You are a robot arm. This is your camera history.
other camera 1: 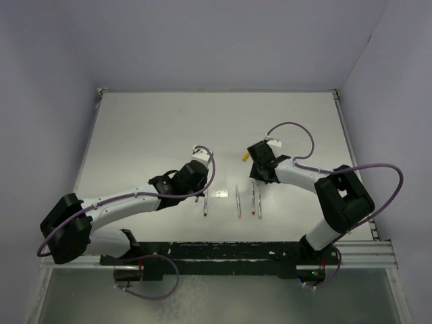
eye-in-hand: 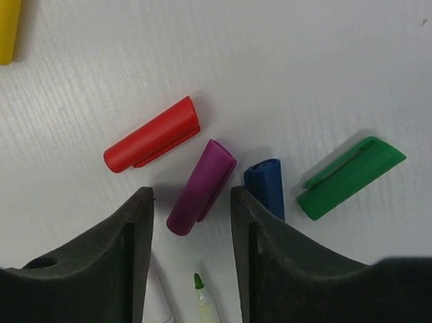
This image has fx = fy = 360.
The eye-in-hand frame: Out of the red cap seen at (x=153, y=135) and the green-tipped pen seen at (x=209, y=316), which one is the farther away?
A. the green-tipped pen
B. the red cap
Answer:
A
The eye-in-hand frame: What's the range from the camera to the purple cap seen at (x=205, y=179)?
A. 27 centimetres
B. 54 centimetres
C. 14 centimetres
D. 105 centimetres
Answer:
C
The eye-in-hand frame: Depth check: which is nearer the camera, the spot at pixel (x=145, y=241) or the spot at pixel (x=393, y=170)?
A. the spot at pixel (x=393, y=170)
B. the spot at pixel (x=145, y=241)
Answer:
B
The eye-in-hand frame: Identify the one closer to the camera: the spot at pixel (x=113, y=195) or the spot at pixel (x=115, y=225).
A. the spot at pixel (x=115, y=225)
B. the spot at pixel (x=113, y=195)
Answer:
A
